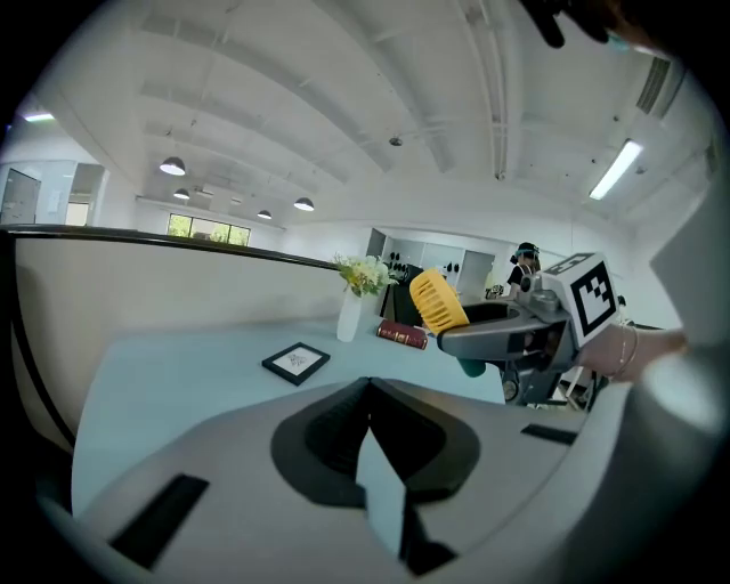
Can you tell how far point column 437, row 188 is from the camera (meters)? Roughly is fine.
From the lens, point column 437, row 188 is about 3.1 meters away.
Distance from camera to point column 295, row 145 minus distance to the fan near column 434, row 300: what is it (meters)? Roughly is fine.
The depth of point column 295, row 145 exceeds that of the fan near column 434, row 300 by 2.9 meters.
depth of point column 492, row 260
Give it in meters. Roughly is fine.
The camera's distance to point column 492, row 260 comes out to 3.6 meters.
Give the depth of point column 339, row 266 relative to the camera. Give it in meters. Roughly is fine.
Relative to the camera, point column 339, row 266 sits at a depth of 0.5 meters.
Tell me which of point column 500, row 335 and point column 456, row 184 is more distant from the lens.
Out of point column 500, row 335 and point column 456, row 184, the one further from the camera is point column 456, row 184.
